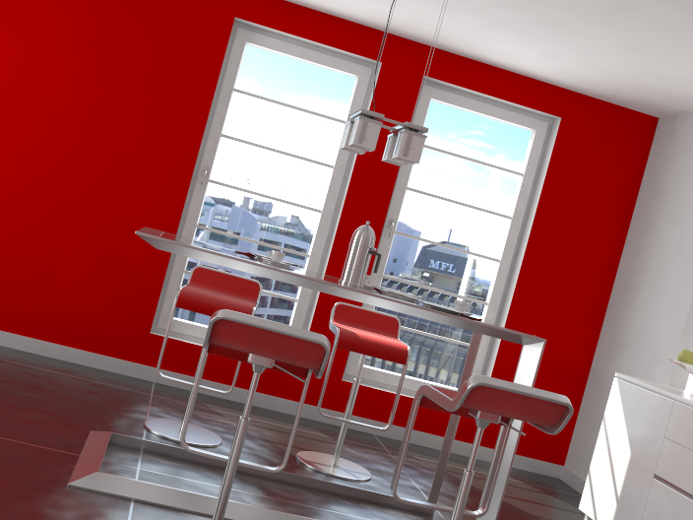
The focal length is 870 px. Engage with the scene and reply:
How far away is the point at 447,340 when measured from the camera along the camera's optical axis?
6076 millimetres

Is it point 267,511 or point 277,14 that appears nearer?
point 267,511

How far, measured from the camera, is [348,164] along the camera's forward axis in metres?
5.89

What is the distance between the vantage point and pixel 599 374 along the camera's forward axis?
19.7 feet

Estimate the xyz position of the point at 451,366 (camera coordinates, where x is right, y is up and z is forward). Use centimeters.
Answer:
(73, -74, 610)

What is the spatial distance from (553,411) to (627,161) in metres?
3.55

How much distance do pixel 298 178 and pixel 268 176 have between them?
8.1 inches

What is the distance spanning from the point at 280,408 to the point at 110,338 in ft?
3.90

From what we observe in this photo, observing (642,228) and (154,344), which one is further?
(642,228)

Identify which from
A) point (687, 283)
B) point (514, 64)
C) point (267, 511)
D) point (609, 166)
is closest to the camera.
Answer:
point (267, 511)

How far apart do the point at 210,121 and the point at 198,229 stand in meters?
0.72

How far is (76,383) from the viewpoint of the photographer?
195 inches

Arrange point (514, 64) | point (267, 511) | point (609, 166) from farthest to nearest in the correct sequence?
point (609, 166)
point (514, 64)
point (267, 511)

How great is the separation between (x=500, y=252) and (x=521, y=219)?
0.27 metres

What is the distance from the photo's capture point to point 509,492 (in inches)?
207

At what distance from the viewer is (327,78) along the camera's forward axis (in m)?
5.82

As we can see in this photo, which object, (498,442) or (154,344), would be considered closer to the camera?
(498,442)

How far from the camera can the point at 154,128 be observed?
5515 millimetres

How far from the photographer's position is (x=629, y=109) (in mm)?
6091

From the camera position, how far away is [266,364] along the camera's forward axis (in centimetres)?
296

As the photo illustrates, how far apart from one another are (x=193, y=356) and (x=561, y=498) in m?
2.49

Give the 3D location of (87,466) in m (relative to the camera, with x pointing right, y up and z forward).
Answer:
(-1.04, -0.83, 3.48)

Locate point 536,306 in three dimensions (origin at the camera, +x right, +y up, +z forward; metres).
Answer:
(1.31, -0.32, 6.05)
